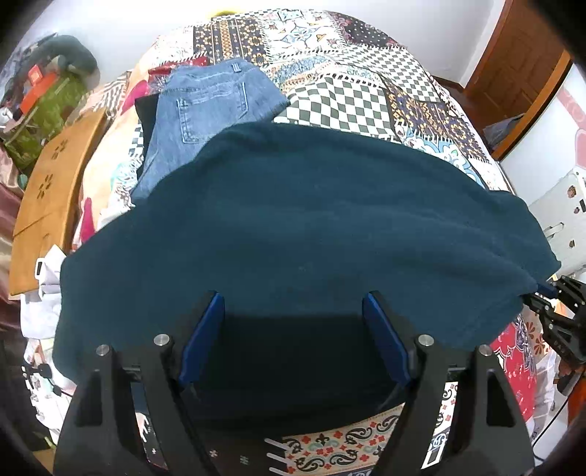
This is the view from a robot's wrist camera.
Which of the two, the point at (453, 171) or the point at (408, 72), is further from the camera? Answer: the point at (408, 72)
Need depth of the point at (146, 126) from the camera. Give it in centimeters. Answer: 31.8 cm
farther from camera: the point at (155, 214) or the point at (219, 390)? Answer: the point at (155, 214)
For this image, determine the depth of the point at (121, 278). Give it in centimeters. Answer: 15.2 cm
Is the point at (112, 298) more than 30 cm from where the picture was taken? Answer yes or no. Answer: no
